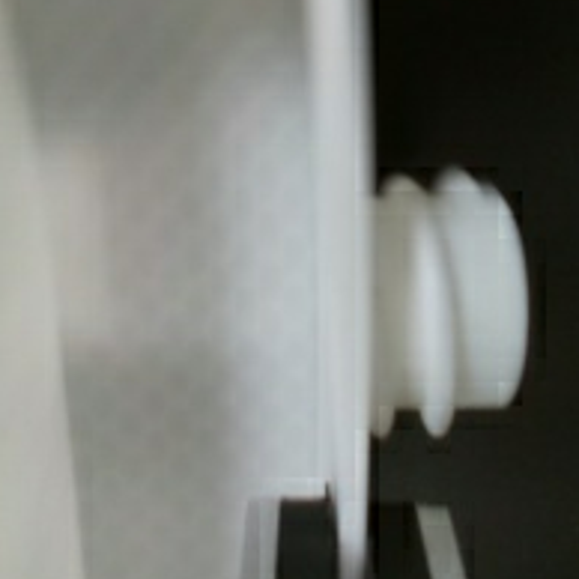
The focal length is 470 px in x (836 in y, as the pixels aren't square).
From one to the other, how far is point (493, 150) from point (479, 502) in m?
0.06

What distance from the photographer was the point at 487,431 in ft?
0.41

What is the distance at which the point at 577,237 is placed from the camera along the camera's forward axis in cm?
11.4

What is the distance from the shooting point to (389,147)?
109 millimetres

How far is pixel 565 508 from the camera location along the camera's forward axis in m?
0.13

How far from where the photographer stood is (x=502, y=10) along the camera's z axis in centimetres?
10.4

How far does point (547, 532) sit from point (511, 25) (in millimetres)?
80

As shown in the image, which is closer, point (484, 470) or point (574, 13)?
point (574, 13)

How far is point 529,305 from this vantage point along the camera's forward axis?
0.385 feet

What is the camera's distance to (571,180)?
4.40 inches

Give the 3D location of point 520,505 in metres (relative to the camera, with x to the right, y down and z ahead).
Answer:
(0.064, 0.034, 0.129)

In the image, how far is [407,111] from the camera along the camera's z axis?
0.11 m

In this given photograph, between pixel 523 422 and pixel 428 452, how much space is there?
0.085 feet

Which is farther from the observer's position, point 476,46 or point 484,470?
point 484,470

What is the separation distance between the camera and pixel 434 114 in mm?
108

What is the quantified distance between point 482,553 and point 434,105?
0.07m

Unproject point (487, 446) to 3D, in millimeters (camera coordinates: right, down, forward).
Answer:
(53, 24, 125)

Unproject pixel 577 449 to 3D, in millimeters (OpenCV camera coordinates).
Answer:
(79, 25, 126)

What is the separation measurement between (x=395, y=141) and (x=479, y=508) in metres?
0.06

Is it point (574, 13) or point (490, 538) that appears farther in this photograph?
point (490, 538)
